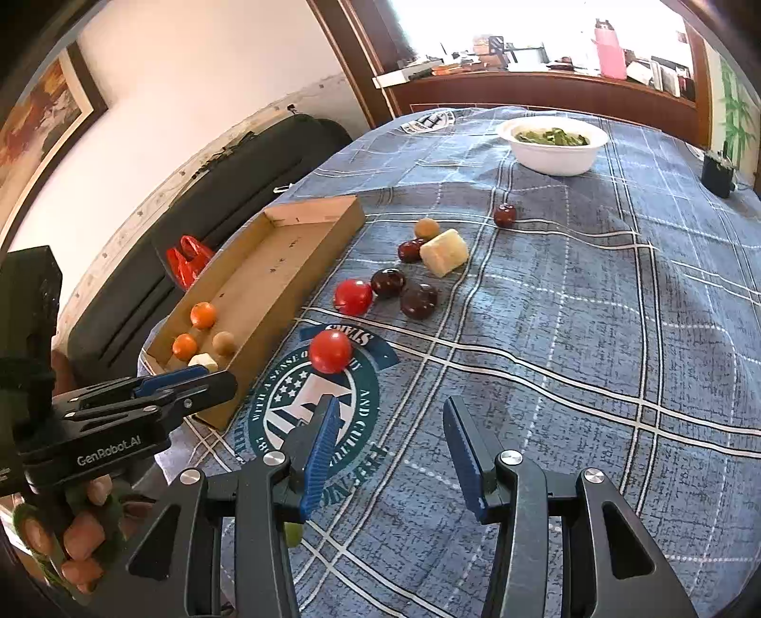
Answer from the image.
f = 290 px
the pale fruit chunk at <442, 254> grasp width: 4.0 centimetres
width across the small red fruit at <331, 351>: 3.2 centimetres
d(the white bowl at <548, 159>, the small red fruit at <331, 351>): 31.5 centimetres
